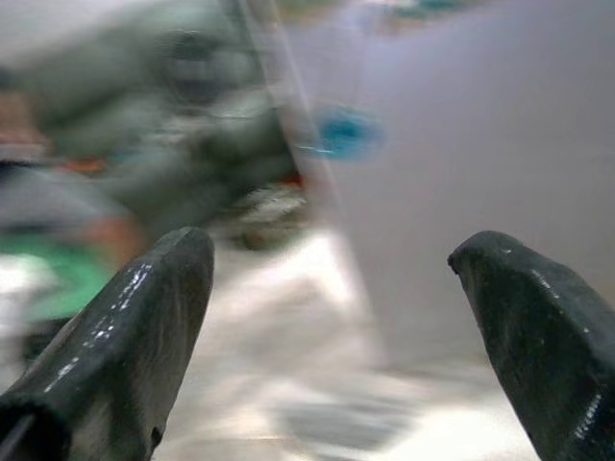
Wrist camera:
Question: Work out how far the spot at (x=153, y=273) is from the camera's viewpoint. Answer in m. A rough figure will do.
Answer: Around 0.07 m

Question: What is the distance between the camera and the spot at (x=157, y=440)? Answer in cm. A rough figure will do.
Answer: Around 7 cm

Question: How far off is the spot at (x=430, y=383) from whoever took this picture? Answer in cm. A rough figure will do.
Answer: Around 88 cm

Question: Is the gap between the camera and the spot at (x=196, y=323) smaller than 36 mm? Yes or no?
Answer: No

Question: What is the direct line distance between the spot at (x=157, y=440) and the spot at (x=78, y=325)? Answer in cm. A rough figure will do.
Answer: Around 3 cm

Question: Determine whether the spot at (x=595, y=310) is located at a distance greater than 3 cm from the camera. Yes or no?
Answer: Yes

